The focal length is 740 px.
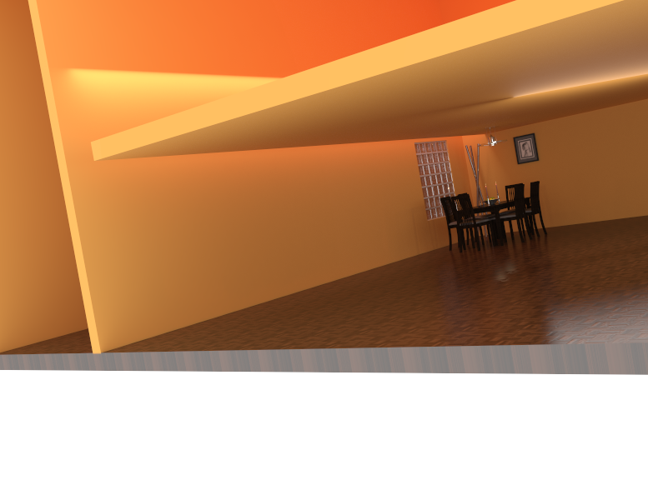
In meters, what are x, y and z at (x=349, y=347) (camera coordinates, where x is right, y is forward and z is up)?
(0.17, 5.05, -0.71)

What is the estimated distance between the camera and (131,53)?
738 centimetres

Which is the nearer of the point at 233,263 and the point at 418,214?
the point at 233,263

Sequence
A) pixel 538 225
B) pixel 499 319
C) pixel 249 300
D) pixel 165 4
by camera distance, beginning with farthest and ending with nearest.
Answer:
pixel 538 225
pixel 249 300
pixel 165 4
pixel 499 319

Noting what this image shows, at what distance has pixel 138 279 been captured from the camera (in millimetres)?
7157

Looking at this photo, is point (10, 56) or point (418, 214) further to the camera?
point (418, 214)

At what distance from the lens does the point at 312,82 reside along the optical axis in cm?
487

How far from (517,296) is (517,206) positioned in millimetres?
4756

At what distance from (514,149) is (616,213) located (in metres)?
1.92

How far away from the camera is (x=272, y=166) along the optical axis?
8.91 m

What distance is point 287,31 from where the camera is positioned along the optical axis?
943 centimetres

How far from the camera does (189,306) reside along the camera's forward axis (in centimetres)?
764

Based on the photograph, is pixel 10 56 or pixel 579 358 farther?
pixel 10 56

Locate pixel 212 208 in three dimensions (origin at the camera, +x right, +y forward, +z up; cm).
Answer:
(-122, 804, 37)

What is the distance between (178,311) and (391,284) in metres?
2.33

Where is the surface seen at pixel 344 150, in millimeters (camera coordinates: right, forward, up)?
(272, 10129, 1261)

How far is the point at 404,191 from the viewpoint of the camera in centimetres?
1127

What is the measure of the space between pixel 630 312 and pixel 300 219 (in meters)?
5.12

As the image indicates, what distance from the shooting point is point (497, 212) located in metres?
10.4

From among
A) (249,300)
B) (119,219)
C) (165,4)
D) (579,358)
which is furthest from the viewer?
(249,300)

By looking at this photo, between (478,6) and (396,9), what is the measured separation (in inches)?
65.4

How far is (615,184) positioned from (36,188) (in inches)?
332

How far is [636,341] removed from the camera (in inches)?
155
